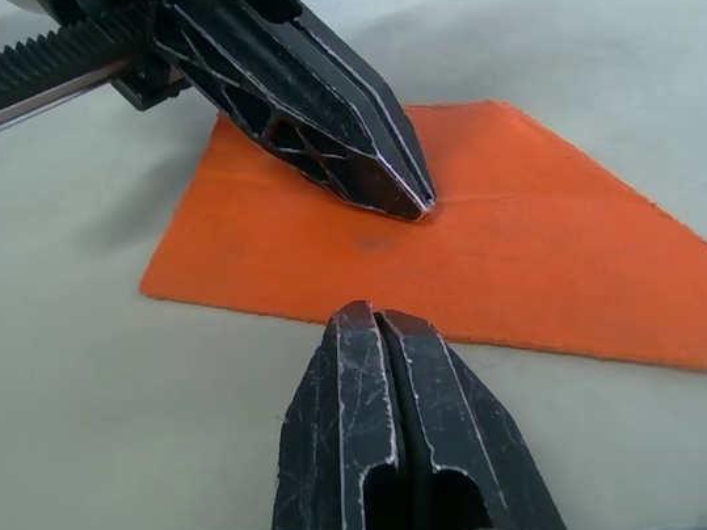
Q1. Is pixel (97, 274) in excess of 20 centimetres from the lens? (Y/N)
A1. N

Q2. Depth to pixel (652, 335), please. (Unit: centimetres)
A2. approximately 10.0 centimetres

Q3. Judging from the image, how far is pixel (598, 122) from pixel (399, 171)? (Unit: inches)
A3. approximately 2.8 inches

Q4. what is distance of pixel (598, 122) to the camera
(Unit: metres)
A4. approximately 0.144 metres

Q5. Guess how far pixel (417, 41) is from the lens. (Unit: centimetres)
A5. approximately 18.2 centimetres

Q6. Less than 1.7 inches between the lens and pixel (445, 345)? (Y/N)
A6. N

